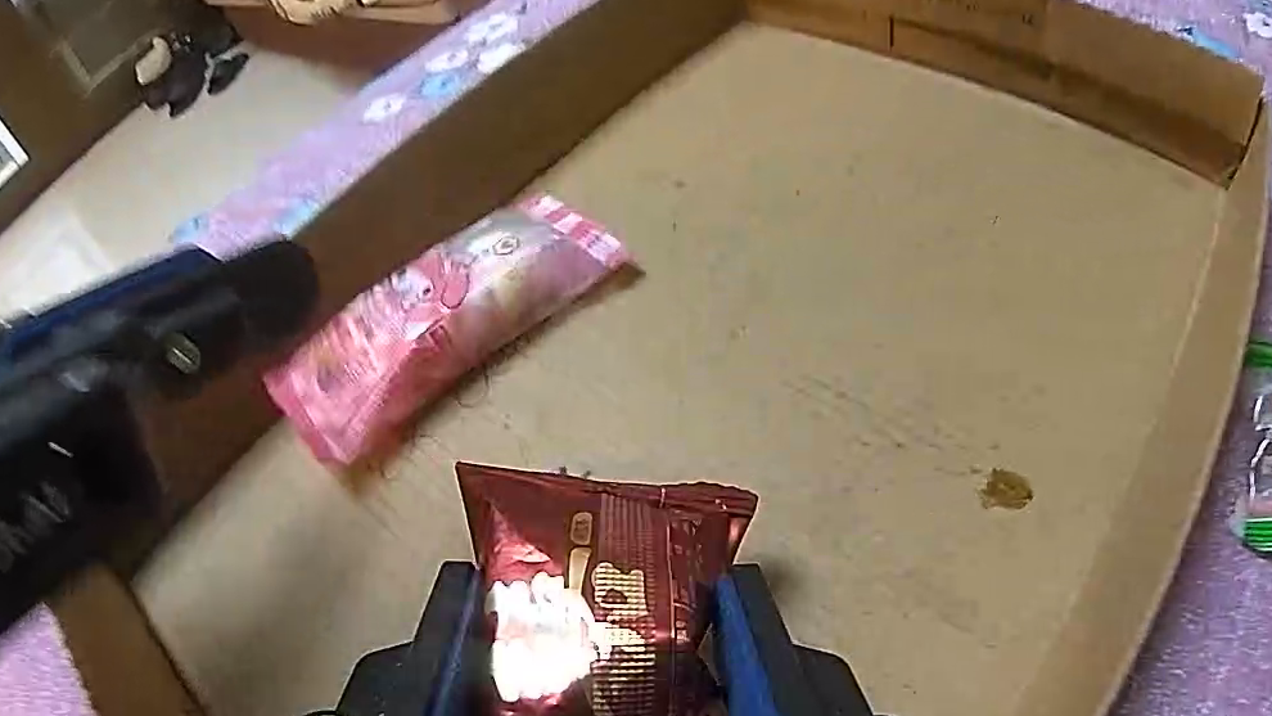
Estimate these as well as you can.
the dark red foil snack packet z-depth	115 mm
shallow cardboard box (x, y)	(991, 5)
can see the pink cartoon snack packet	yes
